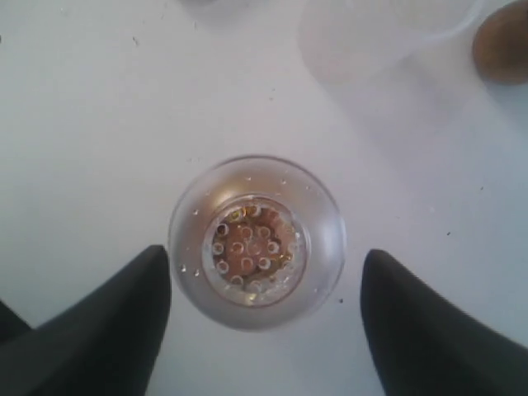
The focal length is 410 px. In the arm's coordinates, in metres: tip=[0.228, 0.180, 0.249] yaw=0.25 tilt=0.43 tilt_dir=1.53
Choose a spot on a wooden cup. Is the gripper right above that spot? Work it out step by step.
Wooden cup: pixel (501, 45)
Where the gripper would land: (222, 232)
Gap right in the image ~ 0.235 m
Gap up in the image ~ 0.168 m
Image right, in the arm's axes = (cos(yaw), sin(yaw)) = (cos(0.25), sin(0.25)) = (0.969, 0.247)
Image up, in the arm's axes = (-sin(yaw), cos(yaw)) = (-0.247, 0.969)
Move = gap right * image right + gap up * image up = 0.235 * (0.969, 0.247) + 0.168 * (-0.247, 0.969) = (0.186, 0.221) m
New position = tip + move = (0.228, 0.180) + (0.186, 0.221) = (0.414, 0.401) m
Length of the move = sqrt(0.186**2 + 0.221**2) = 0.289 m
Lined up (within 0.02 m)? 0.289 >= 0.02, so no
